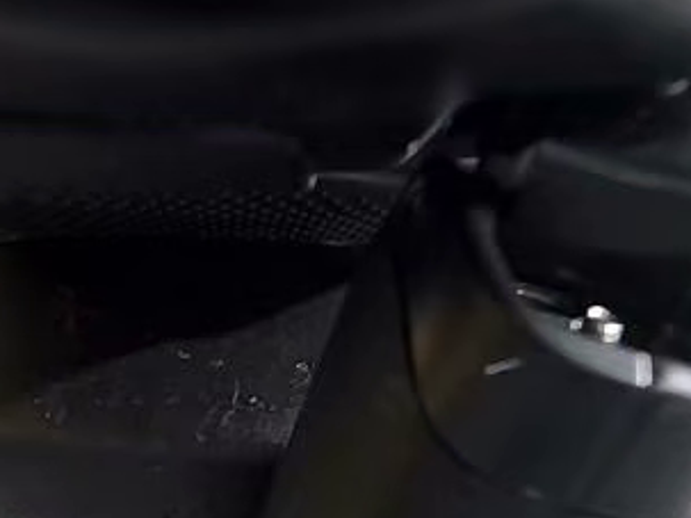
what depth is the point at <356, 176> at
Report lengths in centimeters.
6.1
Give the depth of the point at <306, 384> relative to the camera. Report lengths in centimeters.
7.2
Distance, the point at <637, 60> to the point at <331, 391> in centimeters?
3.3
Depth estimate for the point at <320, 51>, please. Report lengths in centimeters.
5.0
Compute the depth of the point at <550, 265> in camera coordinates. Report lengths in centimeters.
5.9
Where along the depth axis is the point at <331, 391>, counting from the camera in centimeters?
6.3
